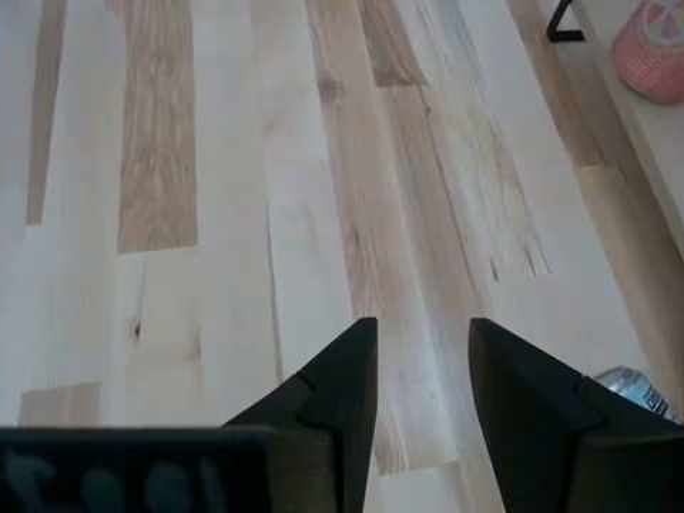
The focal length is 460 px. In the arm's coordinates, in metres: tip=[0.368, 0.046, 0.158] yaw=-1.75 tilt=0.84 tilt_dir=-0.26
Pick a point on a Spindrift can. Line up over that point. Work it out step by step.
Spindrift can: pixel (679, 40)
Spot straight below the gripper: (375, 428)
Error right in the picture ≈ 0.169 m
Error up in the picture ≈ 0.202 m
Picture right, in the arm's axes = (cos(yaw), sin(yaw)) = (cos(-1.75), sin(-1.75)) = (-0.178, -0.984)
Picture up, in the arm's axes = (-sin(yaw), cos(yaw)) = (0.984, -0.178)
Move = error right × picture right + error up × picture up = 0.169 × (-0.178, -0.984) + 0.202 × (0.984, -0.178) = (0.169, -0.202) m
Goal = tip + move = (0.368, 0.046) + (0.169, -0.202) = (0.537, -0.156) m
Length of the move = √(0.169² + (-0.202)²) = 0.263 m
Already lined up (within 0.02 m)? 0.263 ≥ 0.02, so no
